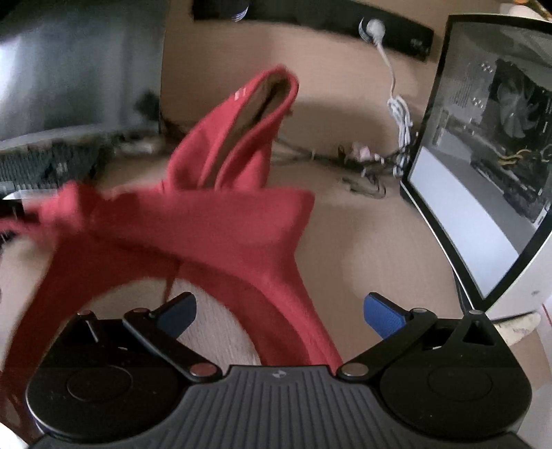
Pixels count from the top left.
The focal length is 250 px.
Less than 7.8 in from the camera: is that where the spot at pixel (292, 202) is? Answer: No
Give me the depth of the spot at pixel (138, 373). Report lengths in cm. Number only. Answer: 5.3
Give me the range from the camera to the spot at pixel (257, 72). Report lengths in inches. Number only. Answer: 18.0
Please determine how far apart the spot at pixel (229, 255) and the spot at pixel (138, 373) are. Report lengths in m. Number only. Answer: 0.231
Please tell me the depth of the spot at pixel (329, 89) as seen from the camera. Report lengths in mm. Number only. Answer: 472
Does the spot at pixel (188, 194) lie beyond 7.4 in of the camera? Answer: Yes
